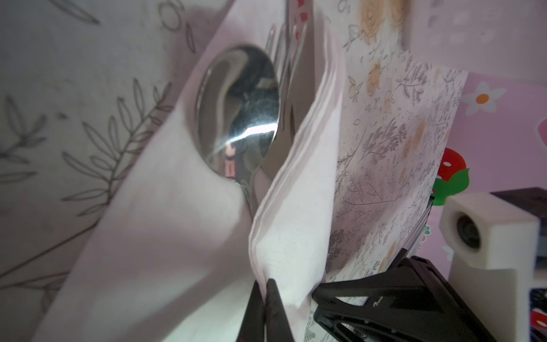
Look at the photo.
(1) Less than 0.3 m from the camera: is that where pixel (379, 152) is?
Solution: Yes
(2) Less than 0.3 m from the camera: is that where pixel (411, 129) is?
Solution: Yes
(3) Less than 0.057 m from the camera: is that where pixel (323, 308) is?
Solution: No
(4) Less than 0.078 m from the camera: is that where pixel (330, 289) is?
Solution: No
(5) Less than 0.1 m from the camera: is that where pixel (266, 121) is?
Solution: Yes
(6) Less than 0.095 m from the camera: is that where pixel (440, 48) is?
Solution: No
